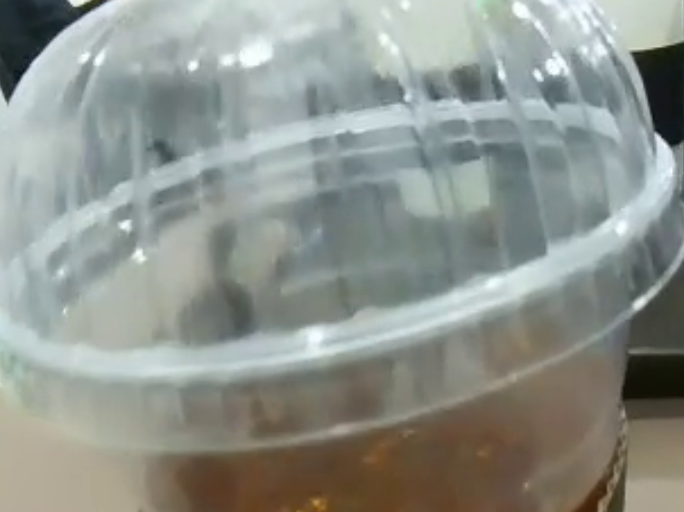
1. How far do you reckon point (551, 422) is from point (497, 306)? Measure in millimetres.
Approximately 18 millimetres.
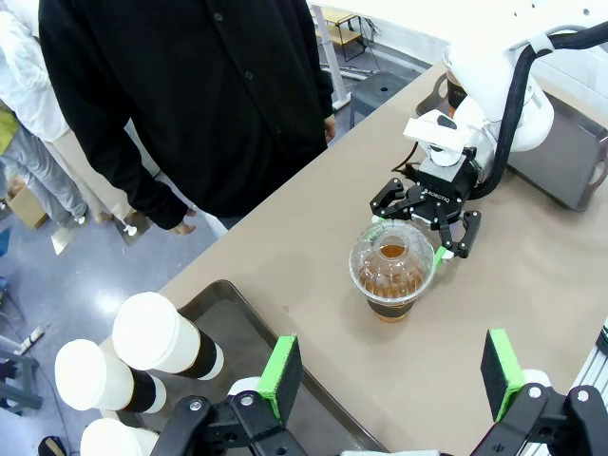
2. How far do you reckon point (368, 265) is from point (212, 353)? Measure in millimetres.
Approximately 247 millimetres.
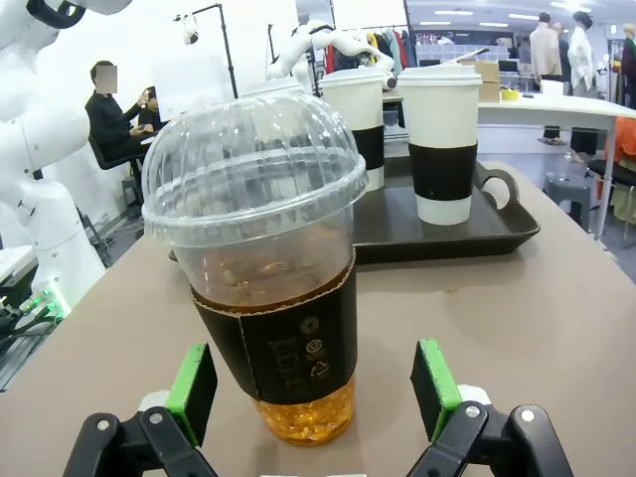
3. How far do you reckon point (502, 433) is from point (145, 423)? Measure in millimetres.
Approximately 100 millimetres.
